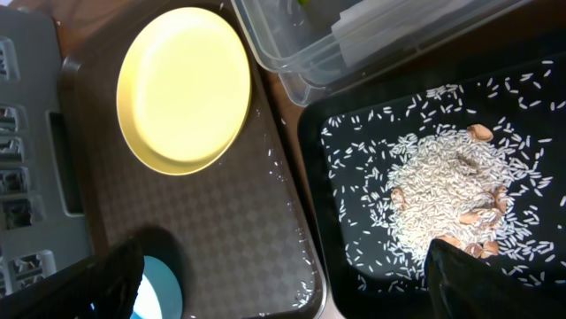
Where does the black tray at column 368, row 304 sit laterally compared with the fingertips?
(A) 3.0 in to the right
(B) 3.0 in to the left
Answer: (A) 3.0 in to the right
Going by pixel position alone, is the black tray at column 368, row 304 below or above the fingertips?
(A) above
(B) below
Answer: (B) below
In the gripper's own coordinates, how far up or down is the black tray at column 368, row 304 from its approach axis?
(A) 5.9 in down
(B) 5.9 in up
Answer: (A) 5.9 in down
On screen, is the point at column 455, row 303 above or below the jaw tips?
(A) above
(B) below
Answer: (B) below
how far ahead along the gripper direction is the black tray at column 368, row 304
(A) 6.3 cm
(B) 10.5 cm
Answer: (B) 10.5 cm
